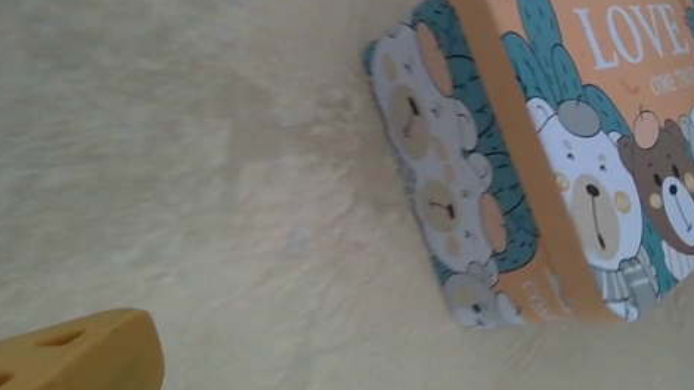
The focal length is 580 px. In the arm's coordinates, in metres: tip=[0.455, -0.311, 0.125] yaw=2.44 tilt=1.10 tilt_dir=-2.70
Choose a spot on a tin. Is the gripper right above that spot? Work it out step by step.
Tin: at (588, 138)
Spot straight below the gripper: (212, 365)
Offset right in the picture ~ 0.085 m
Offset up in the picture ~ 0.070 m
Picture right, in the arm's axes = (cos(yaw), sin(yaw)) = (cos(2.44), sin(2.44)) = (-0.764, 0.645)
Picture up, in the arm's axes = (-sin(yaw), cos(yaw)) = (-0.645, -0.764)
Move = offset right * picture right + offset up * picture up = 0.085 * (-0.764, 0.645) + 0.070 * (-0.645, -0.764) = (-0.110, 0.001) m
Target = tip + move = (0.455, -0.311) + (-0.110, 0.001) = (0.345, -0.310) m
Distance to move = sqrt((-0.110)**2 + 0.001**2) = 0.110 m
Lined up (within 0.02 m)? 0.110 >= 0.02, so no
